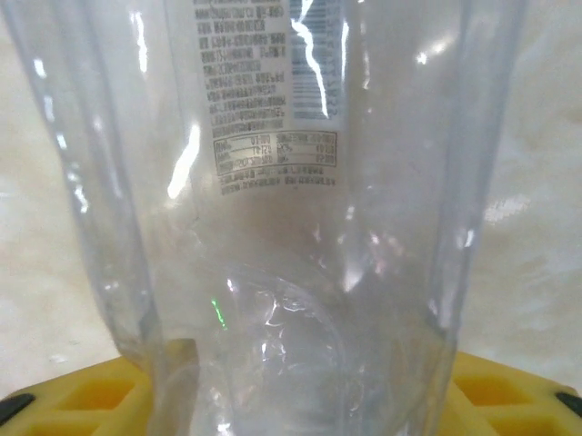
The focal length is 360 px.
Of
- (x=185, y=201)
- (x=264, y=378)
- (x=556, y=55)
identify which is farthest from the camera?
(x=264, y=378)

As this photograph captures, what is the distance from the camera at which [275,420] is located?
153 millimetres

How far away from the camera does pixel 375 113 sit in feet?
0.340

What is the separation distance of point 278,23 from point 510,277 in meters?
0.104

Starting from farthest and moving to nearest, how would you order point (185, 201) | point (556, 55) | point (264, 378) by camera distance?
point (264, 378)
point (185, 201)
point (556, 55)

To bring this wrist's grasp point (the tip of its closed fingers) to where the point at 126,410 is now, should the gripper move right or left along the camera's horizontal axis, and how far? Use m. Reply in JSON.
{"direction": "left", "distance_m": 0.028}

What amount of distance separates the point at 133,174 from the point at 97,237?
1.26 inches

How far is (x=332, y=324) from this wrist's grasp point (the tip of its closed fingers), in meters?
0.040

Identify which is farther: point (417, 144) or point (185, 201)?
point (185, 201)

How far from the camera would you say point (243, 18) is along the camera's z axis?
100 millimetres

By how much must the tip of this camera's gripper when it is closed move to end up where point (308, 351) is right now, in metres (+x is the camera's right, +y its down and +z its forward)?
(0.006, 0.014, 0.043)

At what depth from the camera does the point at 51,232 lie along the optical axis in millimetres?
139

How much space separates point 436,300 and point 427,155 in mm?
49

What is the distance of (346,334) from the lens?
0.131m

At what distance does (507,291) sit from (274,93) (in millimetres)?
96

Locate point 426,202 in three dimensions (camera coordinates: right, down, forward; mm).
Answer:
(42, -6, 110)

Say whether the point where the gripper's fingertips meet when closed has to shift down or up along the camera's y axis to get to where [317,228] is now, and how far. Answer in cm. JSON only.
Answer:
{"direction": "up", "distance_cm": 3.3}

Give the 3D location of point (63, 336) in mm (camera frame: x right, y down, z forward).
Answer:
(-103, 52, 159)

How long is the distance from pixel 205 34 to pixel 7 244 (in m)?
0.120

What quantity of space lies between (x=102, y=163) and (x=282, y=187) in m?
0.065

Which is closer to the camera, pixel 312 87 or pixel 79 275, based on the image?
pixel 312 87

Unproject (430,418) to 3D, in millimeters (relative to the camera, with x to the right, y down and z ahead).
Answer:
(27, 38, 68)

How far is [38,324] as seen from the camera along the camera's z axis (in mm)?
160

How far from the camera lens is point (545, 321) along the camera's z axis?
0.115 meters

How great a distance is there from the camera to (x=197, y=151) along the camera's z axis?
117 millimetres

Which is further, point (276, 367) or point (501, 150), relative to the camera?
point (276, 367)

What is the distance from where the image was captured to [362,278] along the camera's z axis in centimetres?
12.4
